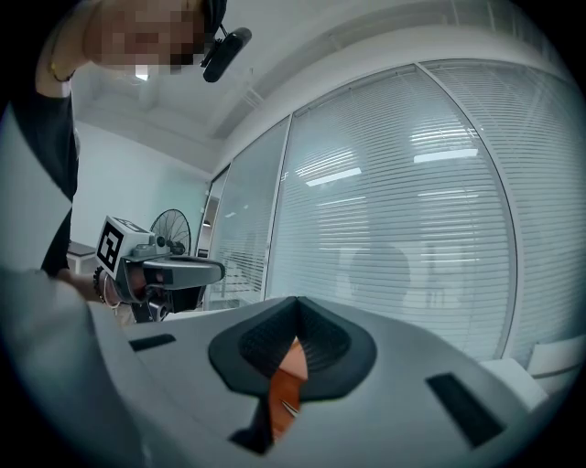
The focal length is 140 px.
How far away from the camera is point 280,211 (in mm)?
807

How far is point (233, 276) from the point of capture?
969 millimetres

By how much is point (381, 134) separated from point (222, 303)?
1.569 metres

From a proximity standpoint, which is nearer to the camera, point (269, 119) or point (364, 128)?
point (364, 128)

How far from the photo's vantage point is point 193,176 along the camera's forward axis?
6.181ft

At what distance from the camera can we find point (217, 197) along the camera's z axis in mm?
2180

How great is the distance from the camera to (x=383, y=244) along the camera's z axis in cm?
45.4

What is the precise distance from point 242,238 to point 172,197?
5.691 ft

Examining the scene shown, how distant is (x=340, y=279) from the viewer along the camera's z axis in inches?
20.88

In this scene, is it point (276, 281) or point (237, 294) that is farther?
point (237, 294)

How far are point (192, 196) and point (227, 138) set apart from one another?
4.417 ft

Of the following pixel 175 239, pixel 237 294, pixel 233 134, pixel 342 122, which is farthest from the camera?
pixel 233 134

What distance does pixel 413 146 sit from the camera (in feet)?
1.355

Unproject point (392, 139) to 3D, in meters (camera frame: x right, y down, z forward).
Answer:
(0.422, -0.415, 0.475)

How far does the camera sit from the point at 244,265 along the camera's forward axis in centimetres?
90.4

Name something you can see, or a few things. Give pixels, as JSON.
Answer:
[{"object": "orange container", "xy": [290, 373]}]

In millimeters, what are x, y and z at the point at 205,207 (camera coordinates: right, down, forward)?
(-1551, -402, 2041)

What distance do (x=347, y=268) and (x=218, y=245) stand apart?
1226 millimetres
